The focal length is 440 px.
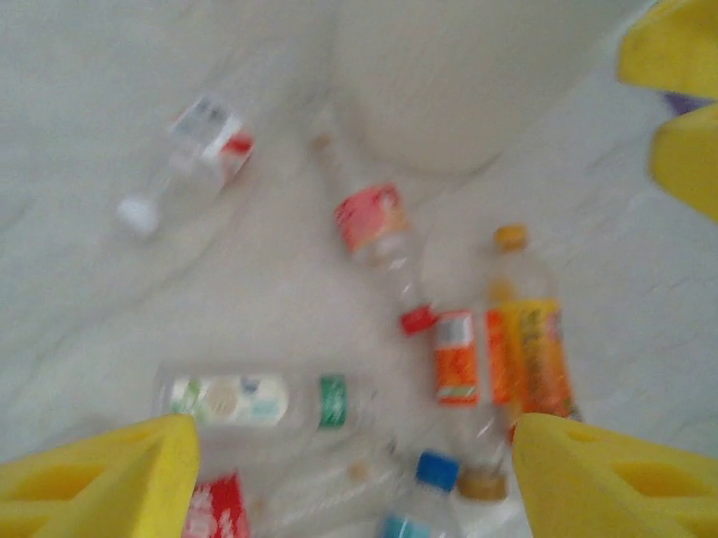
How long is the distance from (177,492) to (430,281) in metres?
0.366

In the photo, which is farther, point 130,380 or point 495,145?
point 495,145

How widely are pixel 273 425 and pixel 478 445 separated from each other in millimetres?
176

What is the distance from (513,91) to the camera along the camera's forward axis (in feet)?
1.112

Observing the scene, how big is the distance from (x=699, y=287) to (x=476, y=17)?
1.458ft

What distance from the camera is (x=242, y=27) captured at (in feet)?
1.583

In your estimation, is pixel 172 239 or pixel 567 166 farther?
pixel 567 166

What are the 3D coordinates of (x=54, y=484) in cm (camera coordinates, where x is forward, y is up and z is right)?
(7.0, -3.4, -4.8)

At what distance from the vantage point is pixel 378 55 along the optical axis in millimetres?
362

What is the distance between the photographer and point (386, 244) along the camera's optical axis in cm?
37.4

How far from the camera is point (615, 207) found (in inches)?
20.68

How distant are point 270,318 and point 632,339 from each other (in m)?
0.381

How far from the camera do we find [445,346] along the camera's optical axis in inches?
14.38

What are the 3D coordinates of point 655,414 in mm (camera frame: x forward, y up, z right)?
(443, -146, 308)

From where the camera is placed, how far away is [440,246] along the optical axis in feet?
1.469

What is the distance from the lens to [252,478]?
1.103 ft

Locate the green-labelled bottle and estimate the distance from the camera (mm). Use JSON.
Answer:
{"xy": [258, 401], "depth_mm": 301}

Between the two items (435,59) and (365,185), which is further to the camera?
(365,185)
